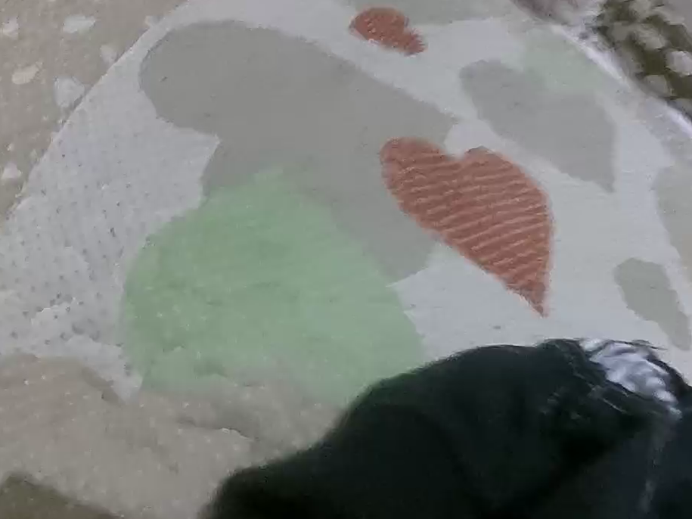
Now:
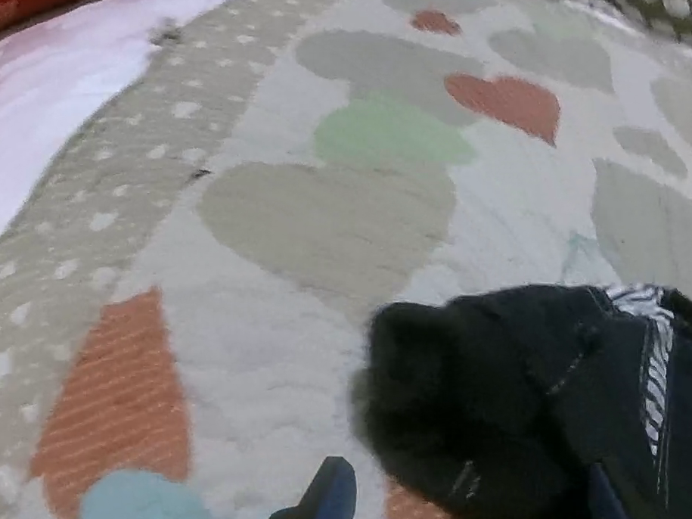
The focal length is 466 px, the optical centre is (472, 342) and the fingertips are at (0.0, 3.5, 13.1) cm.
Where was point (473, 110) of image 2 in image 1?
[424, 226]
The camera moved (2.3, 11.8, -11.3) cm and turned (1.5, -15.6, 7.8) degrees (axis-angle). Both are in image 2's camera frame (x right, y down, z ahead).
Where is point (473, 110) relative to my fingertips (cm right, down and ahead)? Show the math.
In image 1: (424, 226)
Lens distortion: too large to triangulate
Estimated depth ≈ 28.7 cm
Right of the camera ≈ 0.1 cm
Down from the camera ≈ -15.7 cm
Offset = (right, down, depth) - fingertips = (0.1, -15.7, 28.7) - (0.0, 3.5, 13.1) = (0.1, -19.2, 15.6) cm
Would closing now pinch that exact spot? no
